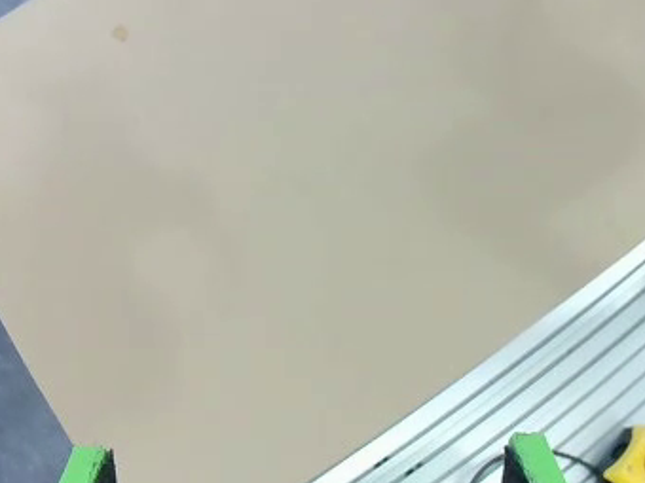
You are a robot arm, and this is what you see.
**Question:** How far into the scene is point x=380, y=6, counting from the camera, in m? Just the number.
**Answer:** 0.730

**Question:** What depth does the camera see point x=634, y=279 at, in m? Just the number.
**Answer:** 0.847

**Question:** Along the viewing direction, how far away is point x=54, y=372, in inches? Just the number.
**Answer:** 24.9

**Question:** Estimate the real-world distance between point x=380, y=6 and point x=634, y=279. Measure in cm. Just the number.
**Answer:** 47.9

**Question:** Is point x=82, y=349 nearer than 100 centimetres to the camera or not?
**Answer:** Yes

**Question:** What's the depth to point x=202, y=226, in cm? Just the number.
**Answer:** 67.1

